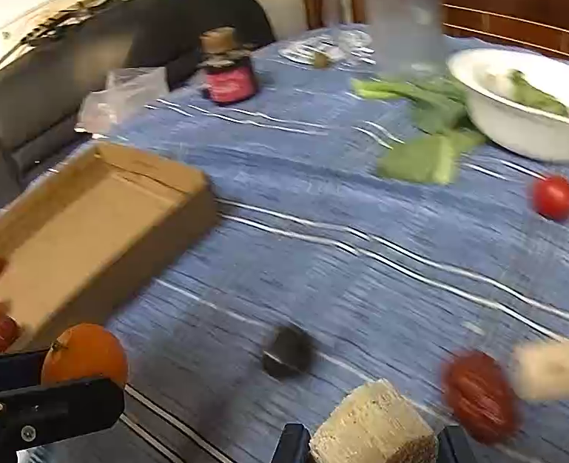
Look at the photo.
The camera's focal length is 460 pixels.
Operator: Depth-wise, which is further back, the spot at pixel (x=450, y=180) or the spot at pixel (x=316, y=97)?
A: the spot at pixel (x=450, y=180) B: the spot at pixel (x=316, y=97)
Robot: B: the spot at pixel (x=316, y=97)
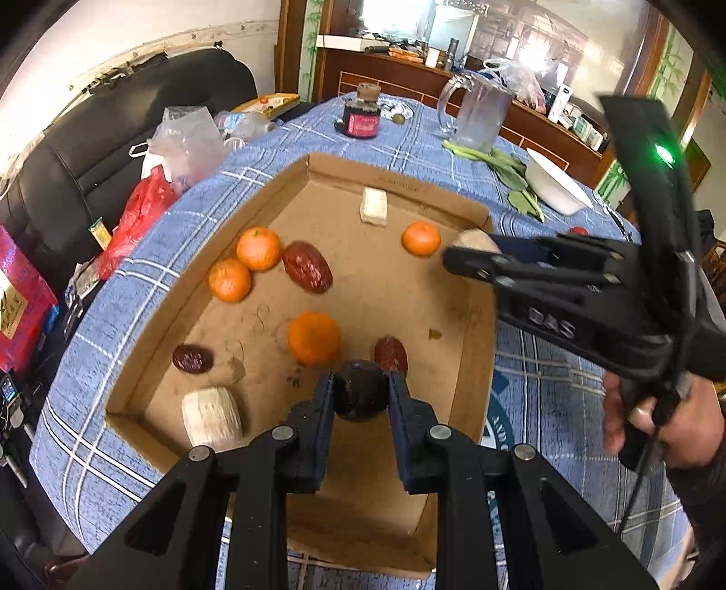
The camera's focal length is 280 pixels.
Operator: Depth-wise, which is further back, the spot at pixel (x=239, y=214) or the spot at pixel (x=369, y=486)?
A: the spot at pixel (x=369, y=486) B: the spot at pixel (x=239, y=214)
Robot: B: the spot at pixel (x=239, y=214)
